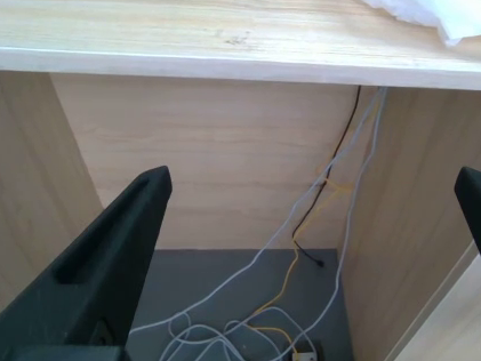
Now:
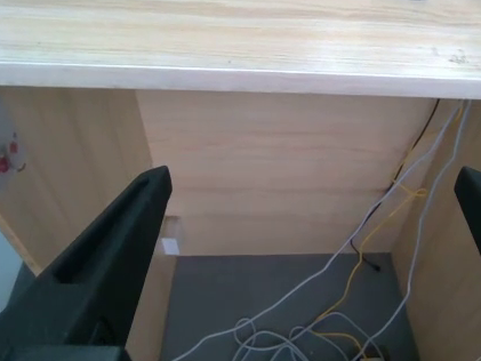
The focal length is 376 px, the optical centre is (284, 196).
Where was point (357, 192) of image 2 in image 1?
[291, 187]
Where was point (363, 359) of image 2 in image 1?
[294, 353]
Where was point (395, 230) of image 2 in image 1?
[336, 225]
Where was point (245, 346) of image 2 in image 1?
[177, 340]
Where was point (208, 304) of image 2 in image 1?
[145, 297]
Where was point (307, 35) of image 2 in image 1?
[104, 18]
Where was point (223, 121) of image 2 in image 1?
[143, 113]
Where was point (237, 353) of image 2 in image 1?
[168, 346]
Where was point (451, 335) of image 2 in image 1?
[373, 329]
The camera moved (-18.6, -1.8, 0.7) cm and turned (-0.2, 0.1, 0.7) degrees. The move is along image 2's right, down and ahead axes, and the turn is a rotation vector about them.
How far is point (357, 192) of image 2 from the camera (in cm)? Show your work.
Same point in image 1: (291, 187)
Lens distortion: small
Without the rotation = (291, 187) rotated by (0.2, -0.1, -0.7) degrees = (290, 186)
Parallax in x = 290 - 357 = -67 px
Pixels from centre = 290 - 284 = 6 px
Depth = (focal length * move right - pixels from centre * move ahead) / parallax = (376 * (-18.6) - 6 * 0.7) / (-67) = (-6993.6 - 4.2) / (-67) = -6997.8 / (-67) = 104.4 cm
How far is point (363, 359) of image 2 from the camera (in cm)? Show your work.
Same point in image 1: (294, 353)
Lens distortion: small
Without the rotation = (294, 353) rotated by (0.2, -0.1, -0.7) degrees = (295, 351)
Parallax in x = 295 - 363 = -68 px
Pixels from centre = 295 - 284 = 11 px
Depth = (focal length * move right - pixels from centre * move ahead) / parallax = (376 * (-18.6) - 11 * 0.7) / (-68) = (-6993.6 - 7.7) / (-68) = -7001.3 / (-68) = 103.0 cm
